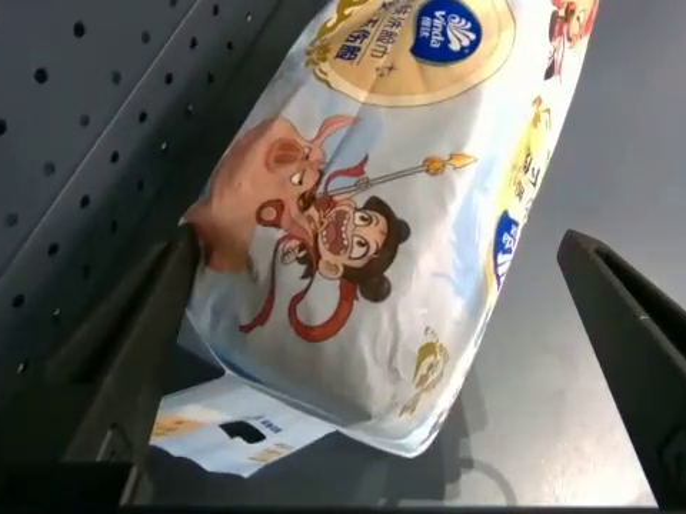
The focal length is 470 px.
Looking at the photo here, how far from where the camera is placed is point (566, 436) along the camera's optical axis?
0.18m

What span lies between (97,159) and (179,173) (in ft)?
0.15

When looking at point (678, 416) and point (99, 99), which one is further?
point (99, 99)

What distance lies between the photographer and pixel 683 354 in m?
0.09

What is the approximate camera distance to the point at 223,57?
0.27m

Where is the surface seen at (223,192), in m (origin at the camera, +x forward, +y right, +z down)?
(0.125, -0.032, -0.017)

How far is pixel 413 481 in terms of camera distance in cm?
18.5

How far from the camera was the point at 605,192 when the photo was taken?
0.22 meters

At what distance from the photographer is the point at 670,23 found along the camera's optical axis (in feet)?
0.82

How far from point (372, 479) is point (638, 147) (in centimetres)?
19.5

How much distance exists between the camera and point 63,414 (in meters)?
0.07

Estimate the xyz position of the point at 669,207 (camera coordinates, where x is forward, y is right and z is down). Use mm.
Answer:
(209, 146, -22)

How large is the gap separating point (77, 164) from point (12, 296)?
0.205ft

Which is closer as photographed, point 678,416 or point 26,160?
point 678,416

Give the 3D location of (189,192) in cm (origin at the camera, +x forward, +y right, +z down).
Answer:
(25.4, -8.3, -3.5)

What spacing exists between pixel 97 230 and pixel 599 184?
0.784ft

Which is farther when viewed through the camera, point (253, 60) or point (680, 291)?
point (253, 60)

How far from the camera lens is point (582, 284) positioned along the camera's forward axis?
0.12 m

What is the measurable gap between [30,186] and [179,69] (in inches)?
3.85

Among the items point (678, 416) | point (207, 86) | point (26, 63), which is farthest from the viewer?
point (207, 86)

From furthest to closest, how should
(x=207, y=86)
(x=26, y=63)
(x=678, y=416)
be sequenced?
(x=207, y=86) → (x=26, y=63) → (x=678, y=416)

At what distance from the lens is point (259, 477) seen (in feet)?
0.64
